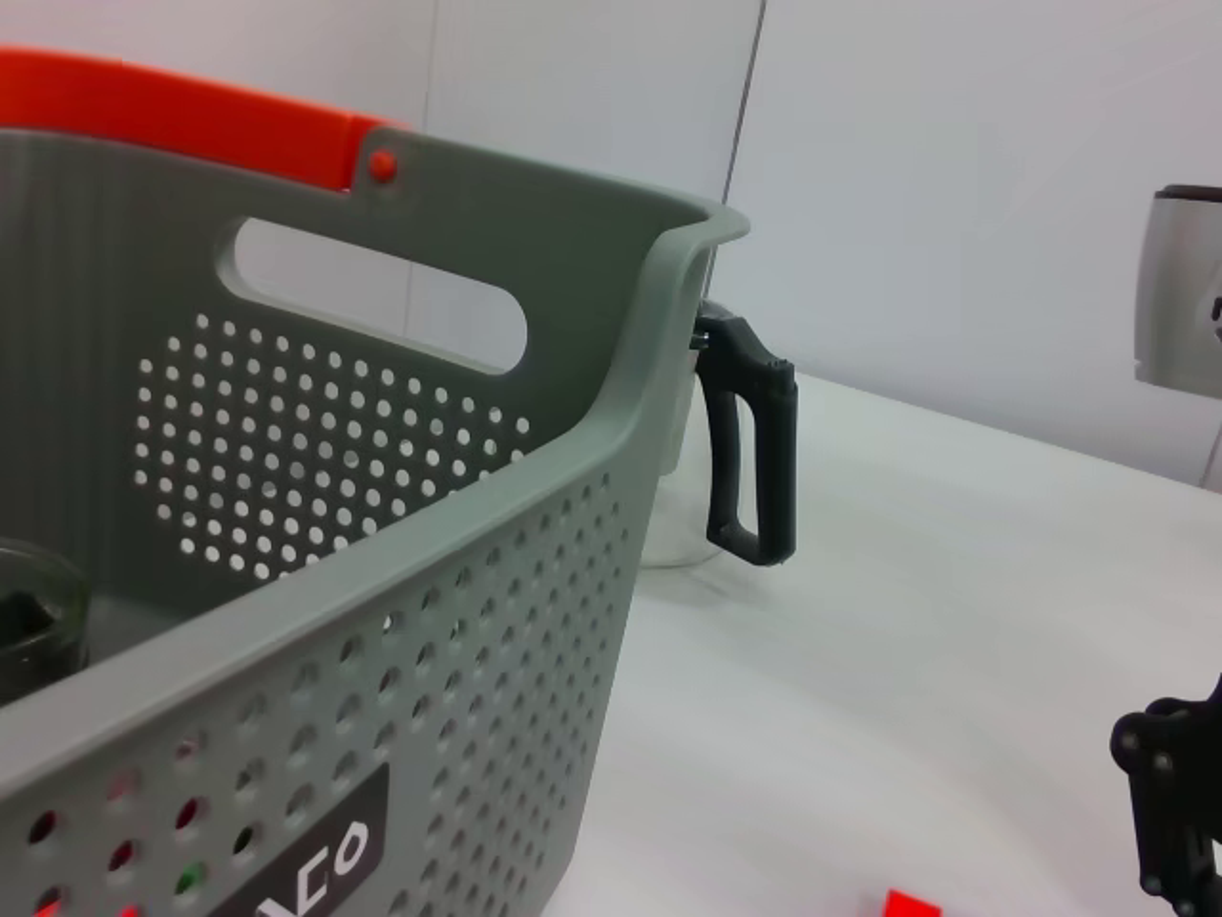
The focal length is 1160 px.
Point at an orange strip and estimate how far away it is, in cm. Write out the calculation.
Location: (90, 96)
Edge pixels: (179, 151), (192, 79)
Apparent span = √((192 - 179)² + (151 - 79)²) = 73 px
Actual span ≈ 2.2 cm
Depth = focal length · actual span / apparent span = 1160 · 2.2 / 73 = 35.0 cm
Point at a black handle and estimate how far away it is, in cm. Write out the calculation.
Location: (736, 367)
Edge pixels: (747, 323), (747, 560)
Apparent span = 560 - 323 = 237 px
Actual span ≈ 10.5 cm
Depth = focal length · actual span / apparent span = 1160 · 10.5 / 237 = 51.4 cm
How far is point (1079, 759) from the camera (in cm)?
44.5
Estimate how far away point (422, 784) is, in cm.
20.8
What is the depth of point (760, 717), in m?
0.44
